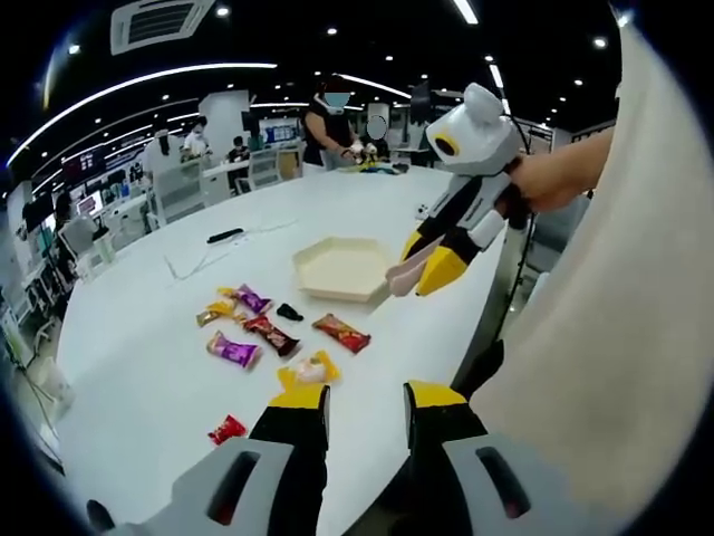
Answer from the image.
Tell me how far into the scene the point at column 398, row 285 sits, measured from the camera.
approx. 8.2 inches
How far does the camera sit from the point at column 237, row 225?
approx. 28.2 inches
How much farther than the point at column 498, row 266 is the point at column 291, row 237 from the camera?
approx. 3.8 inches
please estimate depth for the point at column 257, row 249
approx. 22.1 inches
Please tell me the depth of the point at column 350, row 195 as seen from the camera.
approx. 37.6 inches
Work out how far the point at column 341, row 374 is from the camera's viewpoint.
approx. 11.1 inches
